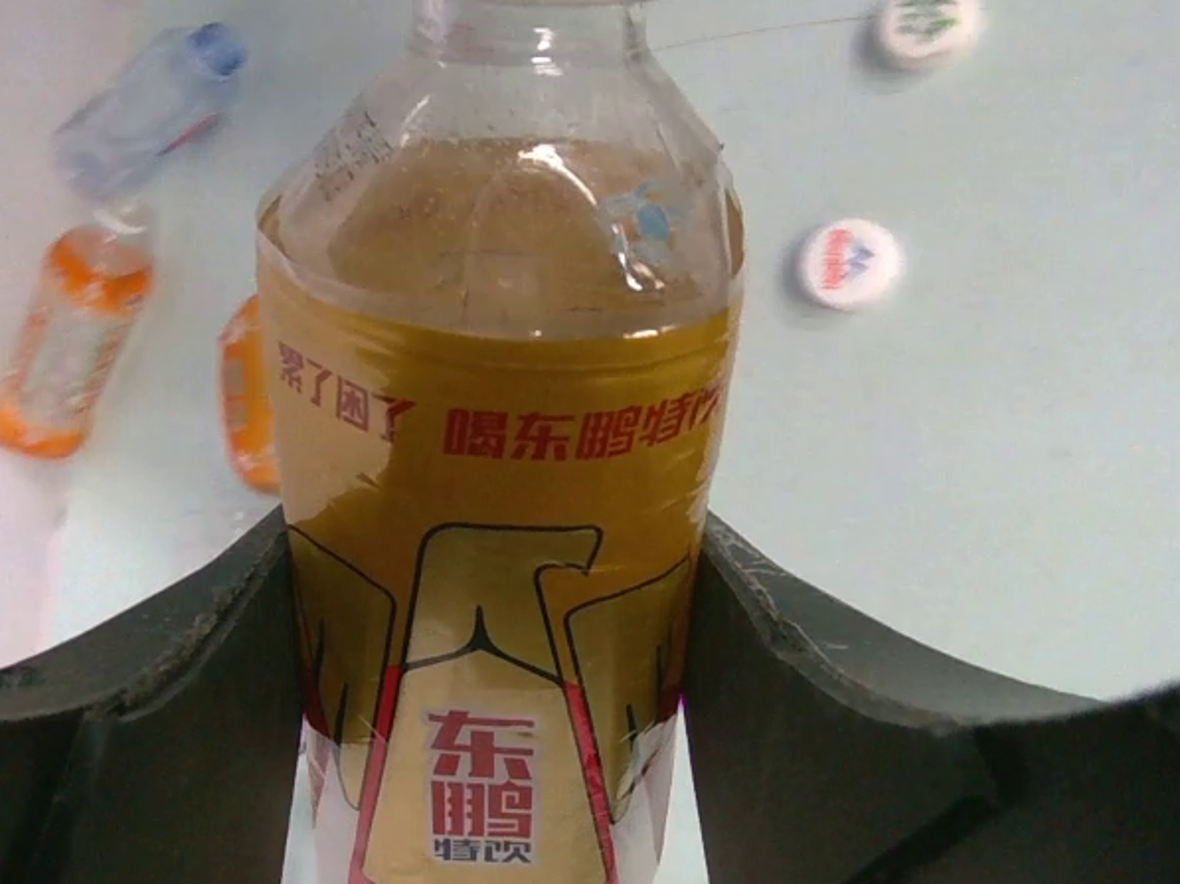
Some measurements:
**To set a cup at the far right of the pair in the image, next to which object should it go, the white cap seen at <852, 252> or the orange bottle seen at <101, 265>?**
The white cap

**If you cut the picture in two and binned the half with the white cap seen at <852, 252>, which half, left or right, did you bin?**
Right

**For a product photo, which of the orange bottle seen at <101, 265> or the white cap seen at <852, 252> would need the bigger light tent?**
The orange bottle

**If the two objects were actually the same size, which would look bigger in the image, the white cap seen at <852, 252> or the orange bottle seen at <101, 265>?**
The white cap

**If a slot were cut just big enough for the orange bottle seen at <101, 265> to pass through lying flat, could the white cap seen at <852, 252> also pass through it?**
Yes

